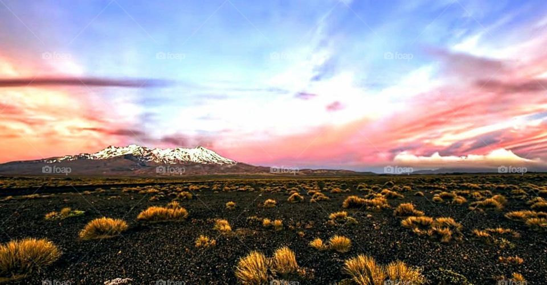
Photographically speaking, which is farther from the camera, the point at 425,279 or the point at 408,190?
the point at 408,190

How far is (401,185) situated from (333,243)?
1220 inches

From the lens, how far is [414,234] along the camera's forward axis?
9.23 m

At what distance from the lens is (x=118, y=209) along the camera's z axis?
15.8 meters

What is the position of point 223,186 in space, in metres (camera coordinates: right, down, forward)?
(-8.55, 7.52, 41.84)

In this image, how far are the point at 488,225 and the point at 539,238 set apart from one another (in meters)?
2.04

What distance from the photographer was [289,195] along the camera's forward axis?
2534 centimetres

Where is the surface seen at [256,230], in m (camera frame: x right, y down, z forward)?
(-0.72, 3.77, 10.48)

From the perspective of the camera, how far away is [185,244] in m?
8.37

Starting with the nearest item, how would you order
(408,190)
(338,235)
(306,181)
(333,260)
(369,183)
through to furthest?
(333,260) < (338,235) < (408,190) < (369,183) < (306,181)

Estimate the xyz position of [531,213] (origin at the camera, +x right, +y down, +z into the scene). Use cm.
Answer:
(1215, 335, 1148)

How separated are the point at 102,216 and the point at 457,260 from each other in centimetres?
1587

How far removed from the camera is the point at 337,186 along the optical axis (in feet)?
121

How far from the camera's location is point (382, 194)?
22.0 m

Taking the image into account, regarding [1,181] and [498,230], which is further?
[1,181]

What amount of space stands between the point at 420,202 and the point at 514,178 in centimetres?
4756

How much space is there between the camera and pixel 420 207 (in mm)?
15531

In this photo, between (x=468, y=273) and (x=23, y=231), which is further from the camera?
(x=23, y=231)

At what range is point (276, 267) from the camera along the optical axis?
6.30 meters

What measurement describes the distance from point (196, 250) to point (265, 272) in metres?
3.01

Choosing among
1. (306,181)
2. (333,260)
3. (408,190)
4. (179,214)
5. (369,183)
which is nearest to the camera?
(333,260)

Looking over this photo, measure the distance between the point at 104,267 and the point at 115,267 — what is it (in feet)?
0.87

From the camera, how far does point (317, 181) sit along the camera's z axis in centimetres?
6372
